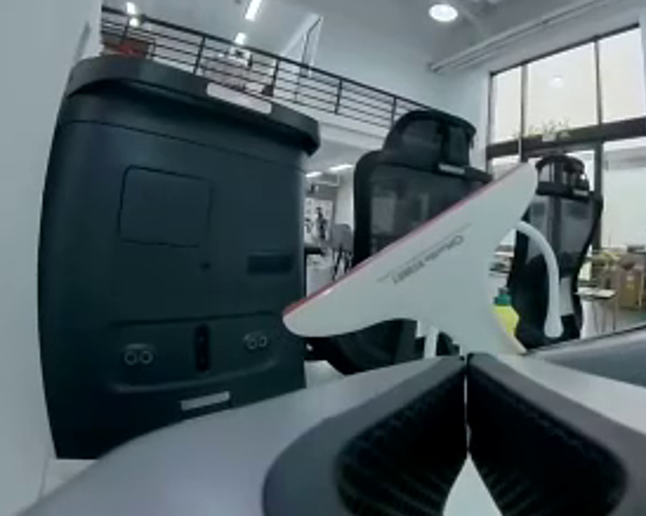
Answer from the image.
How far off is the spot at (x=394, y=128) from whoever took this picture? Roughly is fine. 95 cm
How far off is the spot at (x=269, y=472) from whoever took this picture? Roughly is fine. 7 cm
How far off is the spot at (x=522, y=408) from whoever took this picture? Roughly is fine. 8 cm
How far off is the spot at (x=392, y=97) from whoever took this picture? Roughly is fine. 635 cm
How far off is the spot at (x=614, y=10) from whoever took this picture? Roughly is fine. 320 cm
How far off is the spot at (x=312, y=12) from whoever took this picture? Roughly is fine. 542 cm
